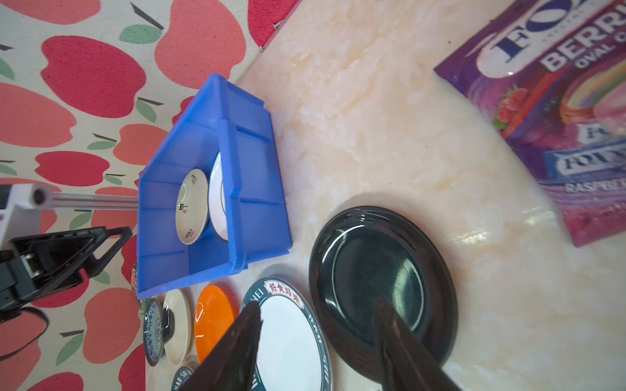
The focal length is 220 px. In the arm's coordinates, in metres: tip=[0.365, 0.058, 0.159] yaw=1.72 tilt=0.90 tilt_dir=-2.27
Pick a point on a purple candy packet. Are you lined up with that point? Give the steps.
Purple candy packet: at (558, 118)
Spot straight below the gripper: (411, 265)
Gap right in the picture ≈ 0.100 m
Gap up in the picture ≈ 0.095 m
Picture right, in the arm's axes = (cos(yaw), sin(yaw)) = (cos(1.72), sin(1.72)) = (-0.149, 0.989)
Picture up, in the arm's axes = (-sin(yaw), cos(yaw)) = (-0.989, -0.149)
Move = gap right × picture right + gap up × picture up = 0.100 × (-0.149, 0.989) + 0.095 × (-0.989, -0.149) = (-0.109, 0.085) m
New position = tip + move = (0.365, 0.058) + (-0.109, 0.085) = (0.256, 0.143) m
Distance to move = √((-0.109)² + 0.085²) = 0.138 m
Lined up (within 0.02 m)? 0.138 ≥ 0.02, so no
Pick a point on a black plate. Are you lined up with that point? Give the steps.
Black plate: at (382, 287)
Spot straight below the gripper: (411, 265)
Gap right in the picture ≈ -0.031 m
Gap up in the picture ≈ -0.024 m
Picture right, in the arm's axes = (cos(yaw), sin(yaw)) = (cos(1.72), sin(1.72)) = (-0.149, 0.989)
Picture up, in the arm's axes = (-sin(yaw), cos(yaw)) = (-0.989, -0.149)
Move = gap right × picture right + gap up × picture up = -0.031 × (-0.149, 0.989) + (-0.024) × (-0.989, -0.149) = (0.028, -0.027) m
New position = tip + move = (0.365, 0.058) + (0.028, -0.027) = (0.393, 0.031) m
Distance to move = √(0.028² + (-0.027)²) = 0.039 m
Lined up (within 0.02 m)? 0.039 ≥ 0.02, so no
